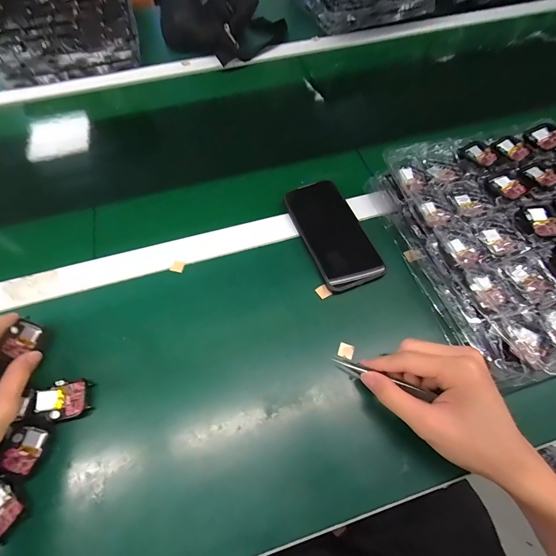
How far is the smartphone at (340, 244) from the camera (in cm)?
38.9
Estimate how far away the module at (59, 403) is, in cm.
30.1
